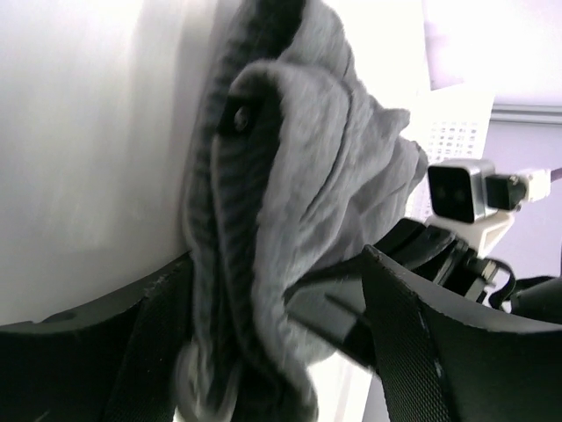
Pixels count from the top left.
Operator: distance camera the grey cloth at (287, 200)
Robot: 5 in.
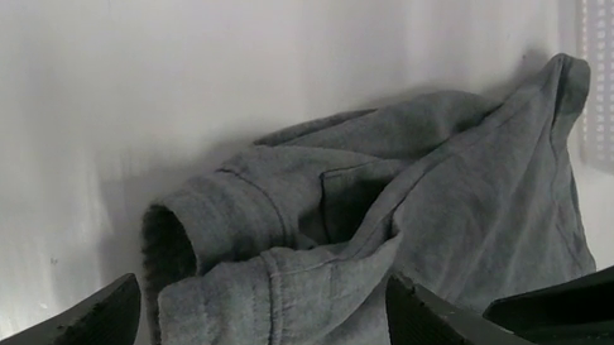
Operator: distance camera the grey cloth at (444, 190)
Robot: 13 in.
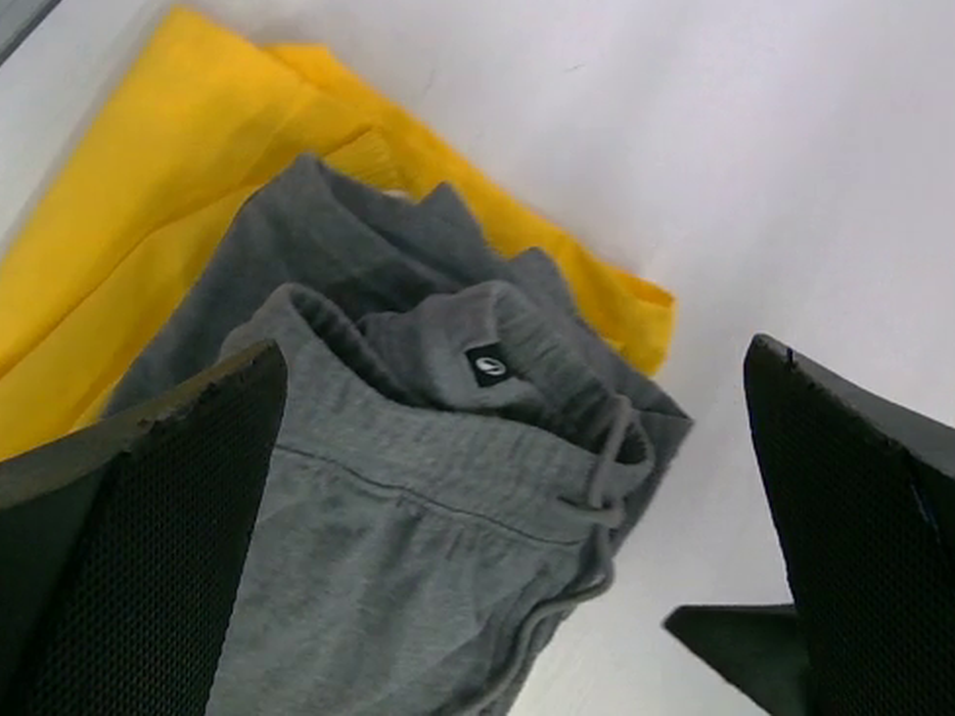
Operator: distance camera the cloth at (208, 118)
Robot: 13 in.
